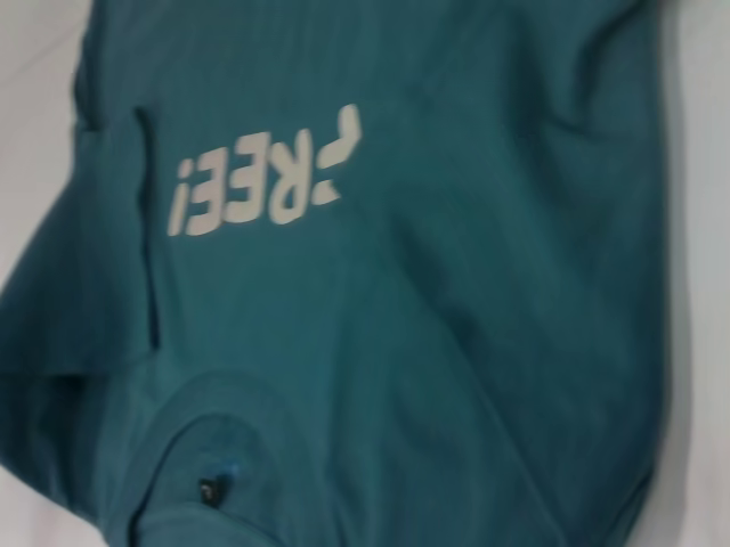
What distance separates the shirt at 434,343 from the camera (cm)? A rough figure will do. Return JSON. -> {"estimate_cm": 29}
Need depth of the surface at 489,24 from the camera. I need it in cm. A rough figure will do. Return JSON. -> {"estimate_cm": 30}
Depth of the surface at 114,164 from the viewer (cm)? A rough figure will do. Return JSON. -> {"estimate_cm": 53}
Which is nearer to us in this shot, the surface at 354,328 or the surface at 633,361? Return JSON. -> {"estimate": "surface at 633,361"}
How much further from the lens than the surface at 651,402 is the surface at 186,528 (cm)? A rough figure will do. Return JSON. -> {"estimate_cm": 16}
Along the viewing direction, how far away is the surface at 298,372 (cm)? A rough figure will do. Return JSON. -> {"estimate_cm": 35}
